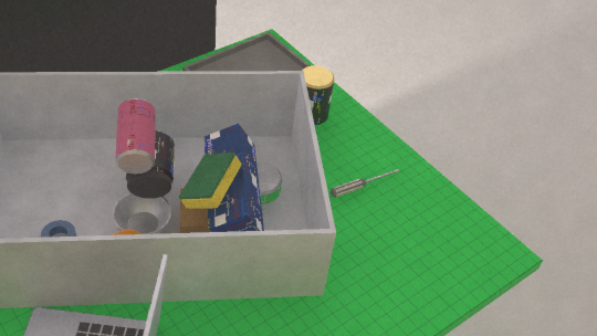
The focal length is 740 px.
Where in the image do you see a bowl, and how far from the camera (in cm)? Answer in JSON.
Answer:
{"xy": [142, 213], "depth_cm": 136.2}

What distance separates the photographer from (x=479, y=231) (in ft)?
4.673

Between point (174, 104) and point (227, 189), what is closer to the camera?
point (227, 189)

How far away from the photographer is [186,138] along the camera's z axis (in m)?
1.515

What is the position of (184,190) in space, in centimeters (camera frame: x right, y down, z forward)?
(-19.1, 3.8, 123.7)

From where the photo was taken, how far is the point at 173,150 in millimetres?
1352

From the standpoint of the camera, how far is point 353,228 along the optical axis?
55.07 inches

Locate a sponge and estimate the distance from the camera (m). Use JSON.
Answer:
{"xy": [210, 180], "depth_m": 1.226}

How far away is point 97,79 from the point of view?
4.525ft

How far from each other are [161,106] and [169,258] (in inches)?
15.48

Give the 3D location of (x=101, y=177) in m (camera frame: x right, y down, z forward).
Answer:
(-0.380, 0.018, 1.419)

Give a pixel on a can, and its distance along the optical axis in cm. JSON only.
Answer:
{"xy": [135, 136], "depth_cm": 124.4}

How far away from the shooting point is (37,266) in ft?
3.735

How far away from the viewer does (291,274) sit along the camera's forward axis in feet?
4.045

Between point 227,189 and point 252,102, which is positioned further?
point 252,102

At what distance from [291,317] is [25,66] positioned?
94.6 centimetres

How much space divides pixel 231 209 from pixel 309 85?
0.383m

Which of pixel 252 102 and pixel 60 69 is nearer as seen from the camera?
pixel 252 102

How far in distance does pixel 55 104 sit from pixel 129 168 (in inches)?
10.42

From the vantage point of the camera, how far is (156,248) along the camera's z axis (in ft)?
3.741
